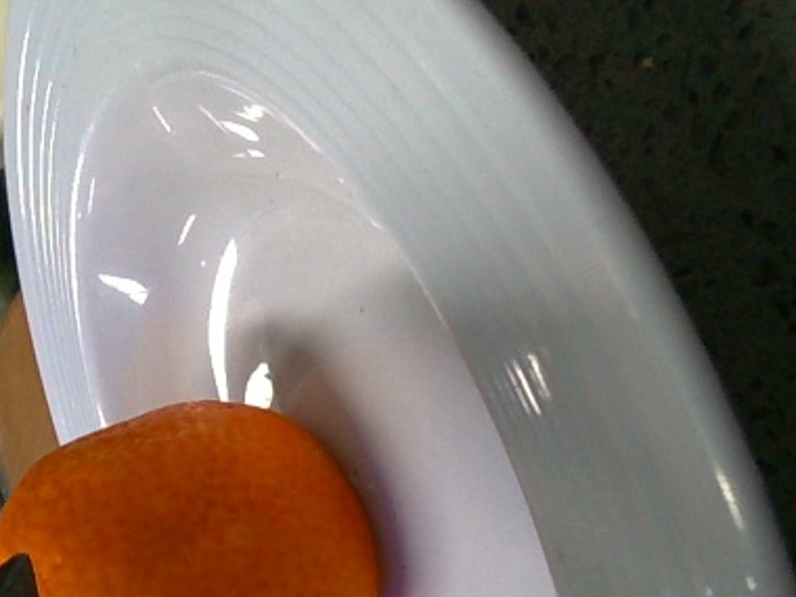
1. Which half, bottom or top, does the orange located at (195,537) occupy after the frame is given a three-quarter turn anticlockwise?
Top.
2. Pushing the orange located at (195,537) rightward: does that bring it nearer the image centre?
Yes.
